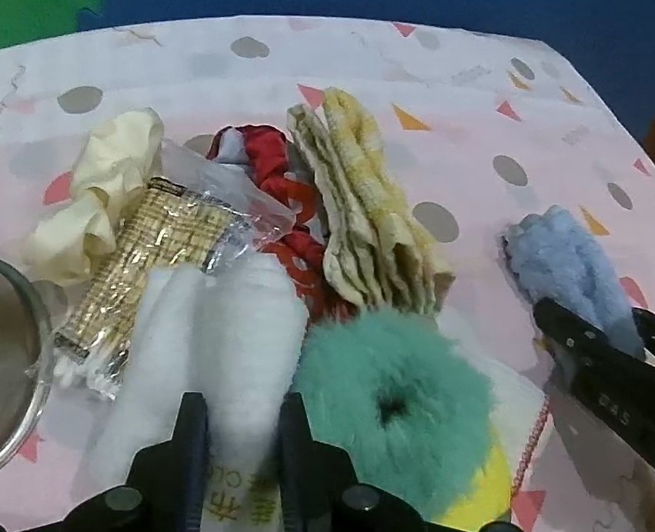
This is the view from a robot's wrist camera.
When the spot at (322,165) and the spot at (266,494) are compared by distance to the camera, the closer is the spot at (266,494).
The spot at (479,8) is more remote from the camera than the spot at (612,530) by 254 millimetres.
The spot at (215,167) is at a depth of 211 millimetres.
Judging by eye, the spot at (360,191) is 196 millimetres from the camera.
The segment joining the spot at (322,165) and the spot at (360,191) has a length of 36 millimetres.
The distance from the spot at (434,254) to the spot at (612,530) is 194 millimetres.
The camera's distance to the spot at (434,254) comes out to 191 millimetres.
